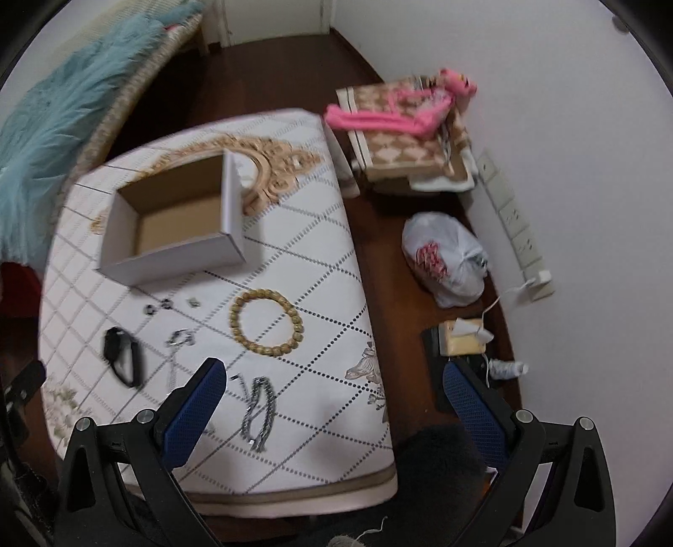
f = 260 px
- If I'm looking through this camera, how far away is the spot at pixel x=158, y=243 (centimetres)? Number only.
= 28.9
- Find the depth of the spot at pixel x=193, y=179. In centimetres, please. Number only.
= 27.9
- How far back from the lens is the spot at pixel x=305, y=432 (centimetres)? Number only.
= 23.9
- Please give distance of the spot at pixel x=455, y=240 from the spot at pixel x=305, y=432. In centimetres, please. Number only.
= 60.9
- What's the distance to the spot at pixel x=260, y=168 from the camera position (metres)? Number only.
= 0.337
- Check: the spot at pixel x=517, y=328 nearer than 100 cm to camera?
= Yes
